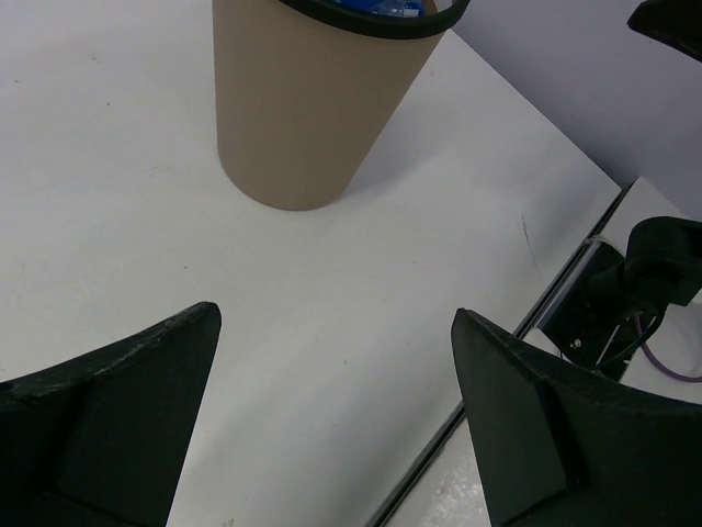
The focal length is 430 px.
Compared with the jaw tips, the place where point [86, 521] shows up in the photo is lower.
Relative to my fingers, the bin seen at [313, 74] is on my left.
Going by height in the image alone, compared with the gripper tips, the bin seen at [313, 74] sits higher.
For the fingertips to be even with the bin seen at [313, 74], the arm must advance 0.21m.
